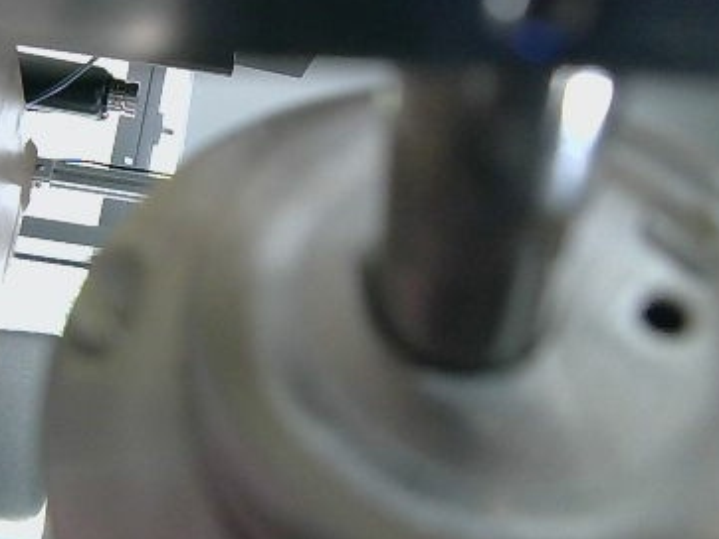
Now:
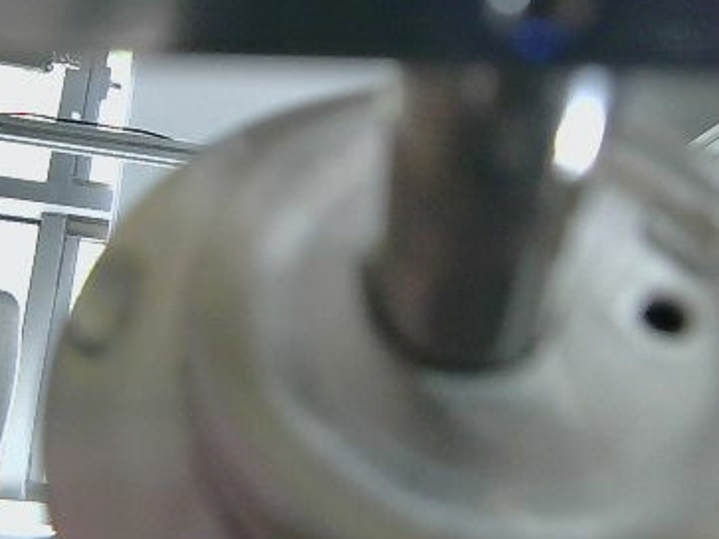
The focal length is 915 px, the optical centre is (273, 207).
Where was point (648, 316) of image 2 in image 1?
moved
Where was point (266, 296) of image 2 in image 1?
moved
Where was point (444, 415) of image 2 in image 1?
moved
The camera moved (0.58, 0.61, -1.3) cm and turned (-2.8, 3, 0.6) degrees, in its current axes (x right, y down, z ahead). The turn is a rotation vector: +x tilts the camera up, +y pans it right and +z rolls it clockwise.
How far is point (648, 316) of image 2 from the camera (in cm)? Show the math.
Match in image 1: it moved, so can't triangulate
Estimated depth: about 15.8 cm
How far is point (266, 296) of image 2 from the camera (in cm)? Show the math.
Match in image 1: it moved, so can't triangulate
Estimated depth: about 15.7 cm
